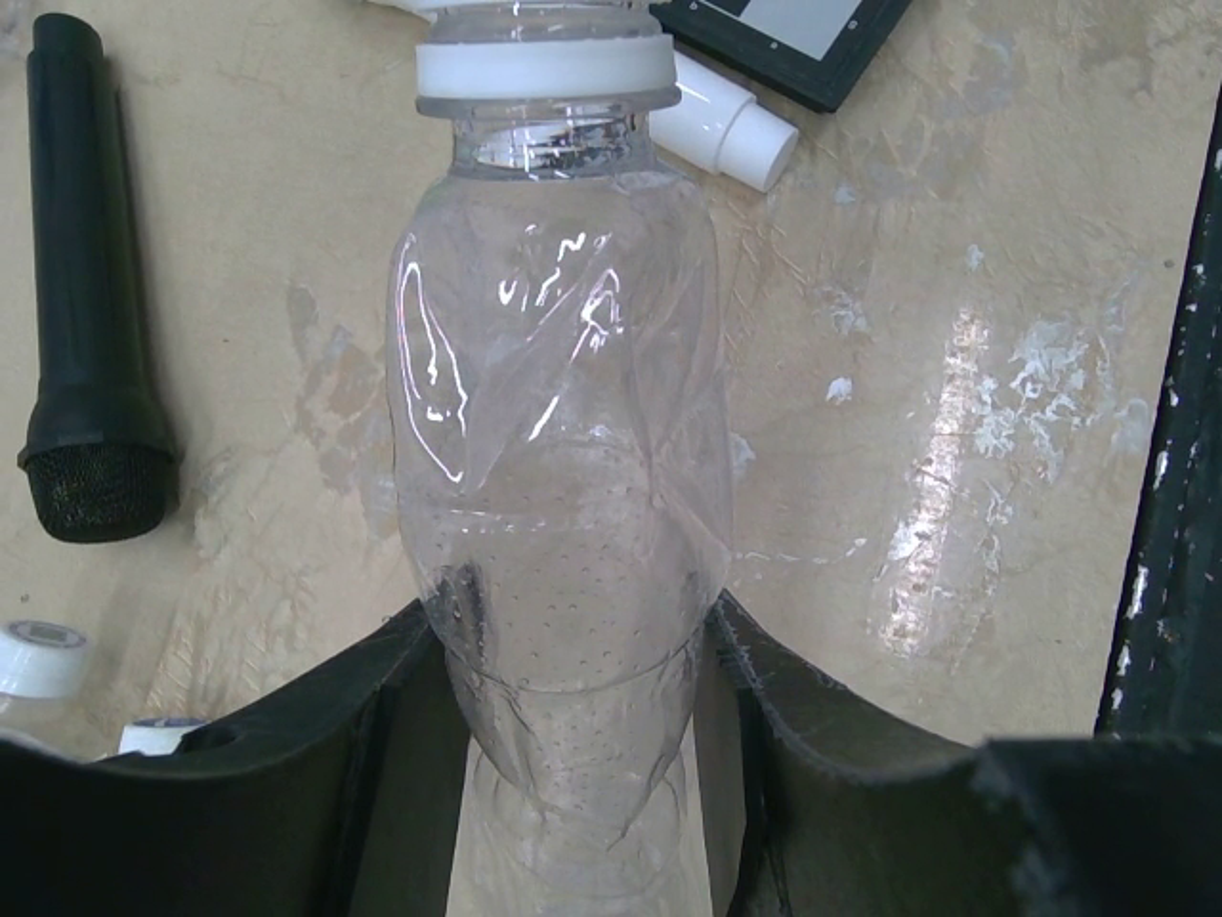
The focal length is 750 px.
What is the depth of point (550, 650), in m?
0.093
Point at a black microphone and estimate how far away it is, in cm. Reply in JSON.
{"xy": [96, 459], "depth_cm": 27.0}
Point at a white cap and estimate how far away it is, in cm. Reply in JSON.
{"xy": [44, 658], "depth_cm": 25.5}
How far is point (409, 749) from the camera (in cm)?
9.4
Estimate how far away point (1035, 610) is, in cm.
25.4
